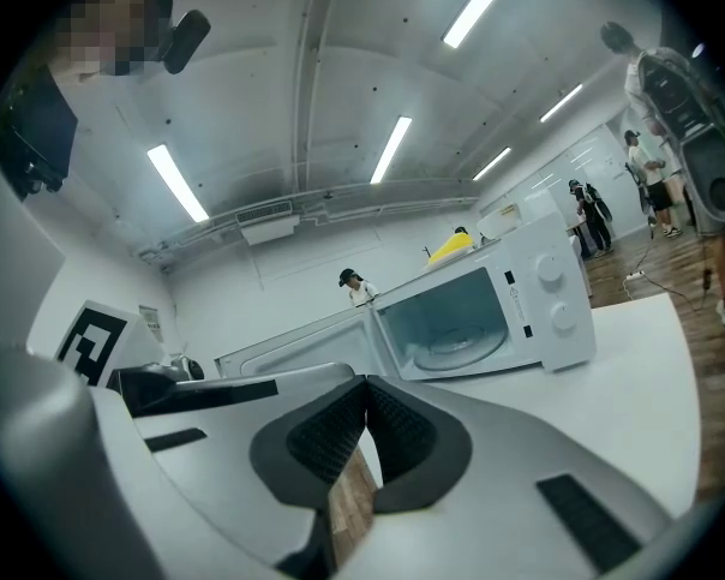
From the viewpoint of this shot, is the point at (x=360, y=125) under 4 m away? Reply YES or NO.
YES.
Quick sanity check: the plate more than 0.7 m out from the camera? Reply YES or NO.
NO.
